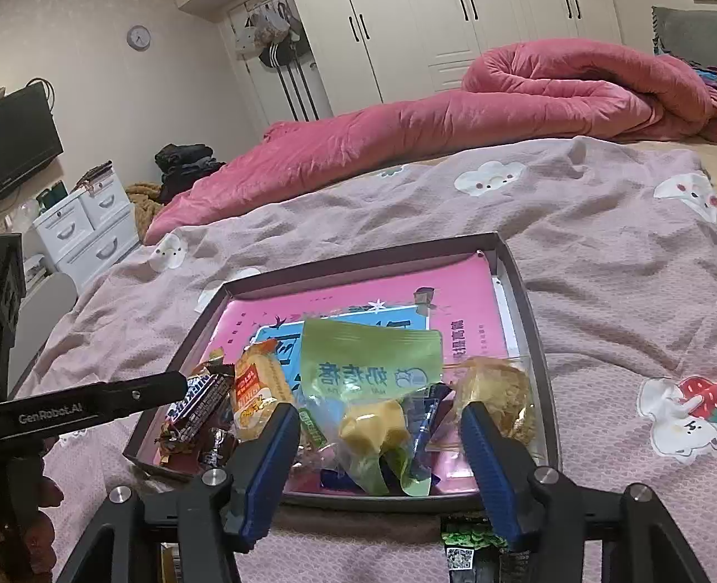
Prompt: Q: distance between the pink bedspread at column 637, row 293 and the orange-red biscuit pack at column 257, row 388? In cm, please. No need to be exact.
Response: 29 cm

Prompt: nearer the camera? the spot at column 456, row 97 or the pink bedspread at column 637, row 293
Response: the pink bedspread at column 637, row 293

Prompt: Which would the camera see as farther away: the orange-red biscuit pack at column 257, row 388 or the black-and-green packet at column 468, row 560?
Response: the orange-red biscuit pack

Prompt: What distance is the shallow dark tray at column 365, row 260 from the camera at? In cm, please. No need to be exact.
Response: 33 cm

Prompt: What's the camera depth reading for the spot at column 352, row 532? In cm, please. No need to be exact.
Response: 15 cm

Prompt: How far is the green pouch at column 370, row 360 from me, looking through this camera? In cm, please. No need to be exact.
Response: 17 cm

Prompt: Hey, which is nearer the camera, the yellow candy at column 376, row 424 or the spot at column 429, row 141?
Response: the yellow candy at column 376, row 424

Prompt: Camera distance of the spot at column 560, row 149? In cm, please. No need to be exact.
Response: 38 cm

